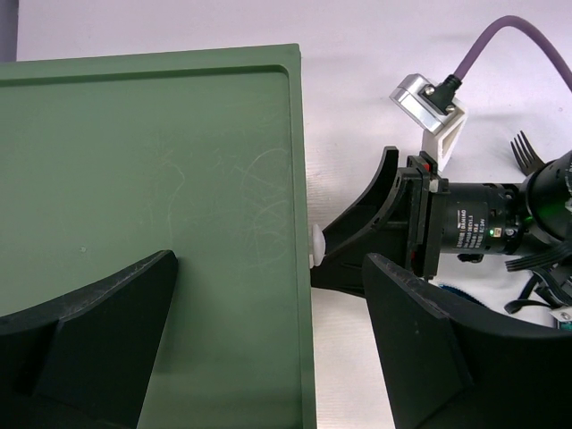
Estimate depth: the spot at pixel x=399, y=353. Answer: The distance from the camera to the spot at pixel x=399, y=353 is 10.7 centimeters.
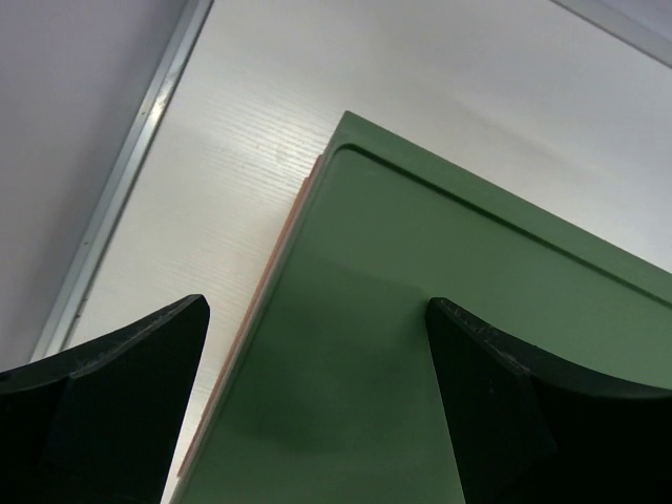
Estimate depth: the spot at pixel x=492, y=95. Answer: The distance from the camera to the spot at pixel x=492, y=95 is 38.3 centimeters.
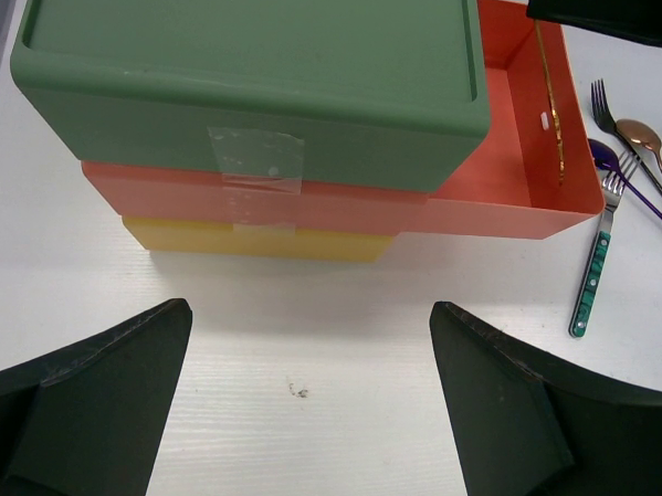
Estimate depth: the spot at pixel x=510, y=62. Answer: The distance from the camera to the spot at pixel x=510, y=62 is 41.0 centimeters.
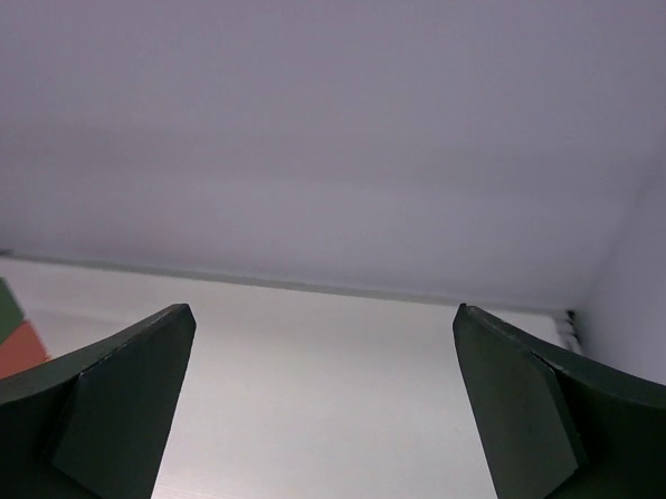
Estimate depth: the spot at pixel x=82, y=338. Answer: The distance from the camera to the spot at pixel x=82, y=338 is 70.6 centimeters.
